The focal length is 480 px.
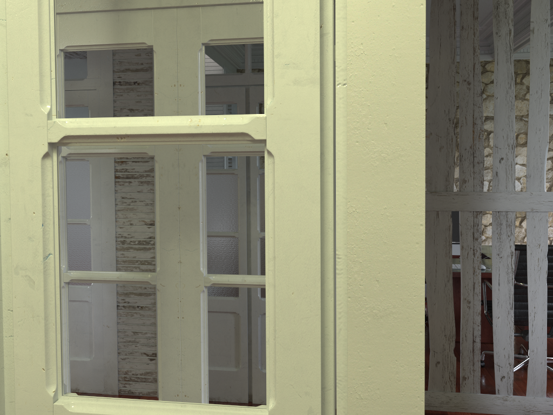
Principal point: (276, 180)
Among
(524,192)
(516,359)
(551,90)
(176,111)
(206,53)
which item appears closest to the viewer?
(176,111)

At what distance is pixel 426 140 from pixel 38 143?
2583mm

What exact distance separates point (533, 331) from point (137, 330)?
2536 millimetres

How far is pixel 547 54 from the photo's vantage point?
2.85m

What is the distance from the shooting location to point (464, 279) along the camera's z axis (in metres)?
2.95

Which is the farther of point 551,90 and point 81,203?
point 551,90

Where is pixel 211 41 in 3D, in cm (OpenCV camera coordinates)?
(-21, -46, 157)

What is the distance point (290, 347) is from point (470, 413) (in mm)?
2879

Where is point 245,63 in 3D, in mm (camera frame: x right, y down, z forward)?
(-201, -758, 3093)

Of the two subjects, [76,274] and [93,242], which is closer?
[76,274]

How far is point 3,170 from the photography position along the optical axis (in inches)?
30.3

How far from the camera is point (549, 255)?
3213mm

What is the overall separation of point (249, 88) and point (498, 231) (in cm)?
178

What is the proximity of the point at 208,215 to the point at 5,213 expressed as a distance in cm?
239

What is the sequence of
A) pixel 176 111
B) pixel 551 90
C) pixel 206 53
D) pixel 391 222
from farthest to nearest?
pixel 551 90 → pixel 206 53 → pixel 176 111 → pixel 391 222

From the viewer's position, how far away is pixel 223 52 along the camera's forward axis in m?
3.11

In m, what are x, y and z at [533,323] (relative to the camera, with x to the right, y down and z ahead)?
(1.56, 0.87, 2.91)

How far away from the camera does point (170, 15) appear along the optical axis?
1.58 meters

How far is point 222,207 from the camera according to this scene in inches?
124

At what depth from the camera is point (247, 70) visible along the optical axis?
121 inches

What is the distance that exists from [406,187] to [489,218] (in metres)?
5.57

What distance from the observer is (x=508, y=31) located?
2872 mm

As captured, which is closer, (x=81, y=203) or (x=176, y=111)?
(x=176, y=111)
